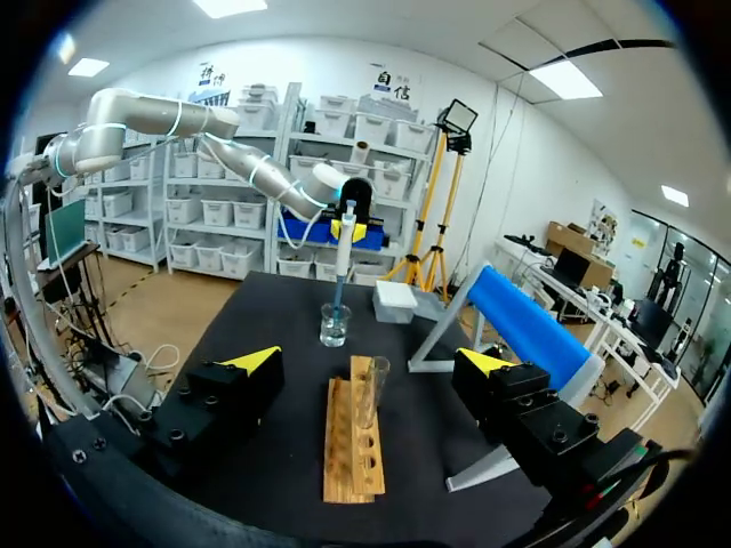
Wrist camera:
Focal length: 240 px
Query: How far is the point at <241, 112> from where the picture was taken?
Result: Along the camera's viewing axis, the point at <241, 112> is 57.8in out.
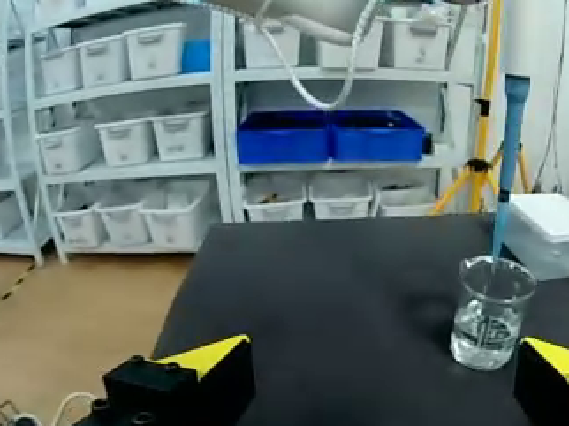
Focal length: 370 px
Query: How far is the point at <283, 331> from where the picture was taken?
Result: Along the camera's viewing axis, the point at <283, 331> is 13.8in out.
